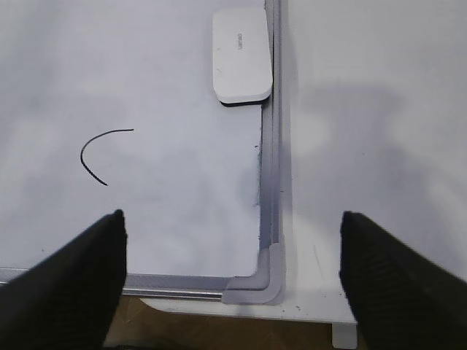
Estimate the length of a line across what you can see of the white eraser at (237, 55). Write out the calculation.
Physical size ≈ 6.2 cm
Endpoints: (213, 57), (270, 53)
Size in the image = √((270 - 213)² + (57 - 53)²) = 57 px
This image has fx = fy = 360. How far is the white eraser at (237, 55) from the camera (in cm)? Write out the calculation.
Depth = focal length · physical size / size in the image = 360 · 6.2 / 57 = 39.2 cm
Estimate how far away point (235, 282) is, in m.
0.293
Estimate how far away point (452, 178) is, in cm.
33.1
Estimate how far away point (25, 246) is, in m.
0.332
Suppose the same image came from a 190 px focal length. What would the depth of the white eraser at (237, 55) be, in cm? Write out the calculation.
Depth = focal length · physical size / size in the image = 190 · 6.2 / 57 = 20.7 cm
